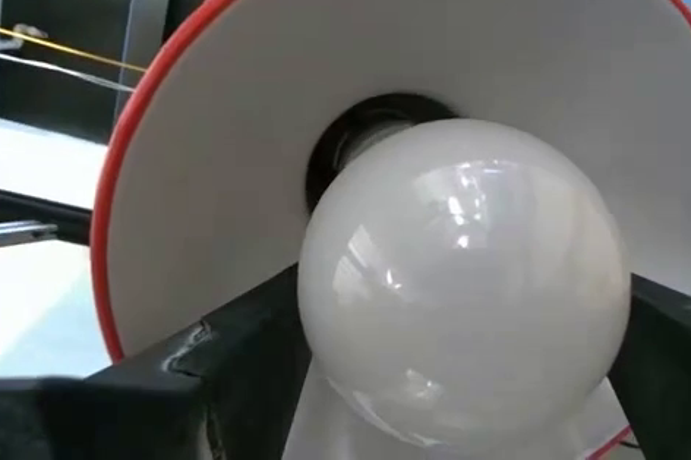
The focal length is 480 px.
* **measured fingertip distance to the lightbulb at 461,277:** 37 millimeters
